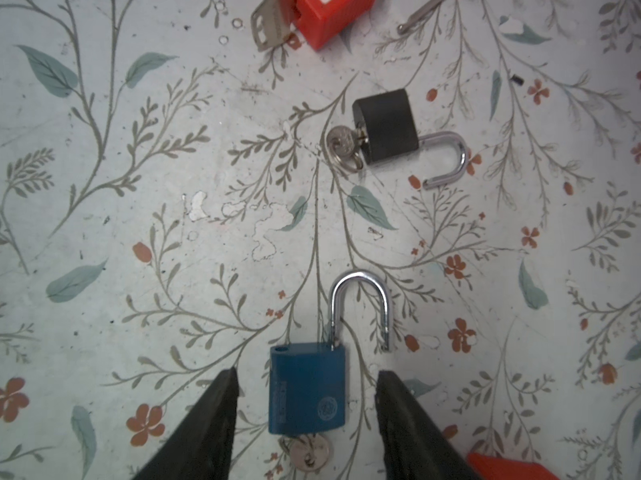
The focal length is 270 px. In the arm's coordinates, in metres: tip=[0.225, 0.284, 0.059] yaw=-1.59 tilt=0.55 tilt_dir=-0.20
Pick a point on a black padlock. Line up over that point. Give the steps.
Black padlock: pixel (386, 122)
Where the gripper would land: (297, 352)
Error right in the picture ≈ 0.046 m
Error up in the picture ≈ 0.107 m
Picture right, in the arm's axes = (cos(yaw), sin(yaw)) = (cos(-1.59), sin(-1.59)) = (-0.019, -1.000)
Picture up, in the arm's axes = (-sin(yaw), cos(yaw)) = (1.000, -0.019)
Move = error right * picture right + error up * picture up = 0.046 * (-0.019, -1.000) + 0.107 * (1.000, -0.019) = (0.106, -0.048) m
New position = tip + move = (0.225, 0.284) + (0.106, -0.048) = (0.331, 0.236) m
Distance to move = sqrt(0.106^2 + (-0.048)^2) = 0.116 m
Lined up before moving (within 0.02 m)? 0.116 >= 0.02, so no
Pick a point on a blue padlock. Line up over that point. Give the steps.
Blue padlock: pixel (307, 388)
Where the gripper would land: (297, 352)
Error right in the picture ≈ 0.005 m
Error up in the picture ≈ -0.016 m
Picture right, in the arm's axes = (cos(yaw), sin(yaw)) = (cos(-1.59), sin(-1.59)) = (-0.019, -1.000)
Picture up, in the arm's axes = (-sin(yaw), cos(yaw)) = (1.000, -0.019)
Move = error right * picture right + error up * picture up = 0.005 * (-0.019, -1.000) + (-0.016) * (1.000, -0.019) = (-0.016, -0.005) m
New position = tip + move = (0.225, 0.284) + (-0.016, -0.005) = (0.209, 0.279) m
Distance to move = sqrt((-0.016)^2 + (-0.005)^2) = 0.017 m
Lined up before moving (within 0.02 m)? 0.017 < 0.02, so yes
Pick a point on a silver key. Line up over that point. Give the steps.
Silver key: pixel (307, 453)
Where the gripper would land: (297, 352)
Error right in the picture ≈ 0.007 m
Error up in the picture ≈ -0.052 m
Picture right, in the arm's axes = (cos(yaw), sin(yaw)) = (cos(-1.59), sin(-1.59)) = (-0.019, -1.000)
Picture up, in the arm's axes = (-sin(yaw), cos(yaw)) = (1.000, -0.019)
Move = error right * picture right + error up * picture up = 0.007 * (-0.019, -1.000) + (-0.052) * (1.000, -0.019) = (-0.052, -0.006) m
New position = tip + move = (0.225, 0.284) + (-0.052, -0.006) = (0.173, 0.278) m
Distance to move = sqrt((-0.052)^2 + (-0.006)^2) = 0.052 m
Lined up before moving (within 0.02 m)? 0.052 >= 0.02, so no
